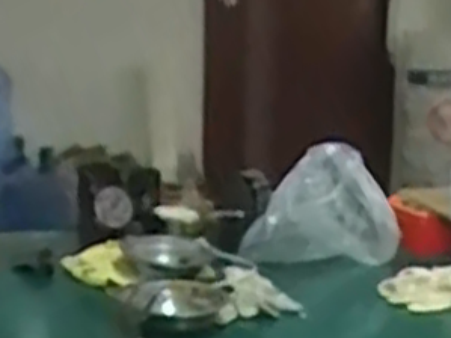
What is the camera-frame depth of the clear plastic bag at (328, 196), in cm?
154.4
